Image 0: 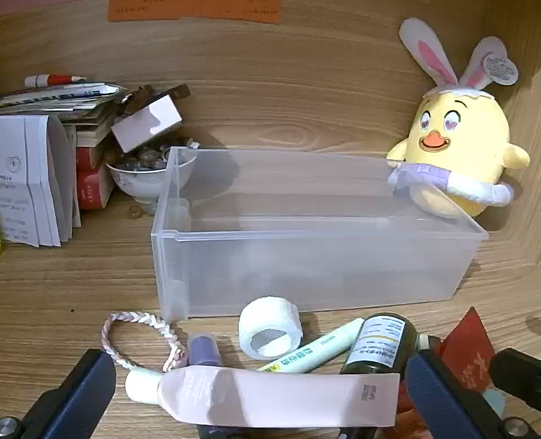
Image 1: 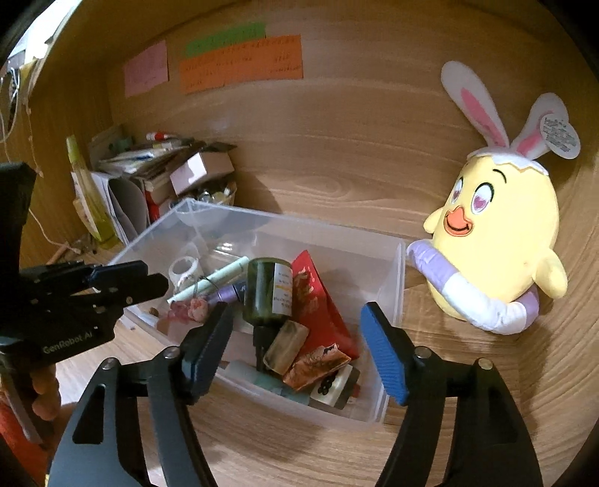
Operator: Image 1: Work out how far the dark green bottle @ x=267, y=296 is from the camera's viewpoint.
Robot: 7.0 inches
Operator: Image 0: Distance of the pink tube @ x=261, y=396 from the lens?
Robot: 5.6 inches
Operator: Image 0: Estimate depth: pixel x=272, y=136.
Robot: 18.3 inches
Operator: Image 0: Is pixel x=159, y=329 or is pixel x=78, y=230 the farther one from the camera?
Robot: pixel x=78, y=230
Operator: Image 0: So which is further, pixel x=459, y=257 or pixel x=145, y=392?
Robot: pixel x=459, y=257
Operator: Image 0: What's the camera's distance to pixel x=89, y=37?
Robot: 13.6 inches
